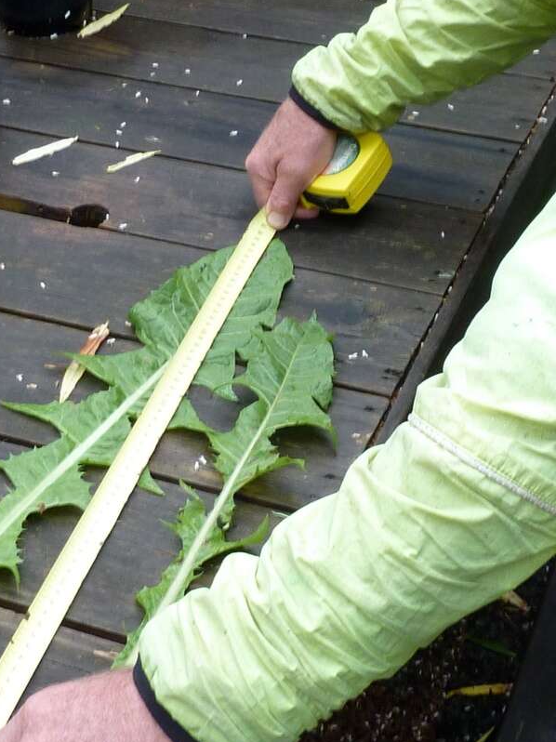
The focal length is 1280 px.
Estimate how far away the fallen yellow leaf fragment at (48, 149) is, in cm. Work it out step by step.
Opposite edges: (11, 163), (77, 139)
Actual size ≈ 13.4 cm
Apparent size = √((77 - 11)² + (163 - 139)²) = 70 px
Depth = focal length · actual size / apparent size = 1280 · 13.4 / 70 = 245.0 cm
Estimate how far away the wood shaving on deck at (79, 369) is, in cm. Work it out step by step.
Opposite edges: (106, 323), (57, 399)
Actual size ≈ 13.6 cm
Apparent size = √((106 - 57)² + (399 - 323)²) = 90 px
Depth = focal length · actual size / apparent size = 1280 · 13.6 / 90 = 193.4 cm
